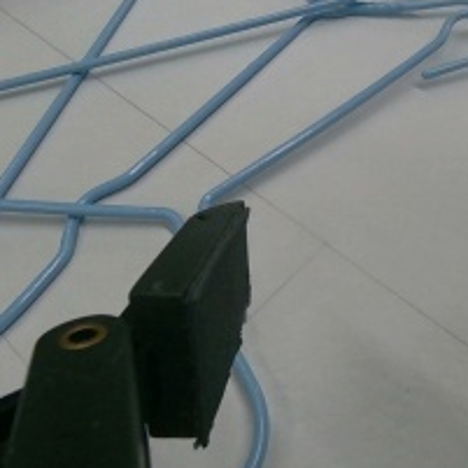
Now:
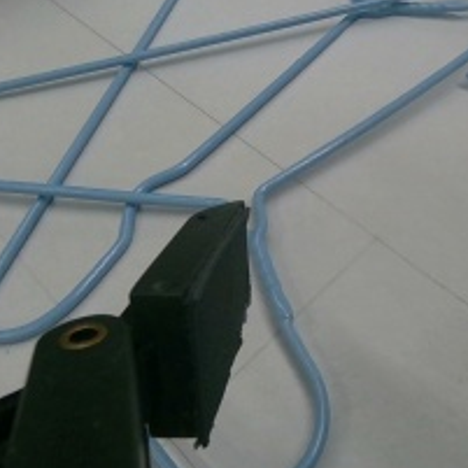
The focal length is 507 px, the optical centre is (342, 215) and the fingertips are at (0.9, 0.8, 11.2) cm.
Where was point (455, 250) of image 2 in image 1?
[408, 254]
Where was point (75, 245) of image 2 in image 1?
[14, 260]
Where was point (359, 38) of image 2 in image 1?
[315, 39]
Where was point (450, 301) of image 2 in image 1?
[402, 308]
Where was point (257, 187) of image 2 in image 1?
[203, 194]
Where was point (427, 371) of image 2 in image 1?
[375, 381]
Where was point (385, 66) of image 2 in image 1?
[340, 67]
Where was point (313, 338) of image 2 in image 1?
[256, 350]
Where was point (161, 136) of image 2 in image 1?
[109, 145]
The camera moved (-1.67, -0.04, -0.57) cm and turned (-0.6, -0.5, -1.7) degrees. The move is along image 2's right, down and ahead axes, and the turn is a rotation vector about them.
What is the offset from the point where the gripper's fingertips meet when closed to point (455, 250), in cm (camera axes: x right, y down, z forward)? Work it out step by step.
In image 1: (408, 254)
Lens distortion: small
Corrected for the turn = (408, 254) rotated by (0.6, 0.5, 1.7) degrees = (411, 251)
Parallax in x = 411 - 455 = -44 px
Pixels from centre = 411 - 342 = 69 px
Depth = (focal length * move right - pixels from centre * move ahead) / parallax = (507 * (-1.67) - 69 * (-0.57)) / (-44) = (-846.69 - (-39.33)) / (-44) = -807.36 / (-44) = 18.3 cm
Right of the camera = (x - centre x) * depth / focal length = (455 - 342) * 18.3 / 507 = 4.1 cm
Down from the camera = (y - centre y) * depth / focal length = (250 - 215) * 18.3 / 507 = 1.3 cm
Offset = (right, down, depth) - fingertips = (4.1, 1.3, 18.3) - (0.9, 0.8, 11.2) = (3.2, 0.5, 7.1) cm
Would the fingertips close on that exact spot? no
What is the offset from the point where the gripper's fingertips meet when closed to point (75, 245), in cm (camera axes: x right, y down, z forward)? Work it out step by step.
In image 1: (14, 260)
Lens distortion: small
Corrected for the turn = (14, 260) rotated by (0.6, 0.5, 1.7) degrees = (19, 245)
Parallax in x = 19 - 75 = -56 px
Pixels from centre = 19 - 342 = -323 px
Depth = (focal length * move right - pixels from centre * move ahead) / parallax = (507 * (-1.67) - (-323) * (-0.57)) / (-56) = (-846.69 - 184.11) / (-56) = -1030.8 / (-56) = 18.4 cm
Right of the camera = (x - centre x) * depth / focal length = (75 - 342) * 18.4 / 507 = -9.7 cm
Down from the camera = (y - centre y) * depth / focal length = (245 - 215) * 18.4 / 507 = 1.1 cm
Offset = (right, down, depth) - fingertips = (-9.7, 1.1, 18.4) - (0.9, 0.8, 11.2) = (-10.6, 0.3, 7.2) cm
Would the fingertips close on that exact spot? no
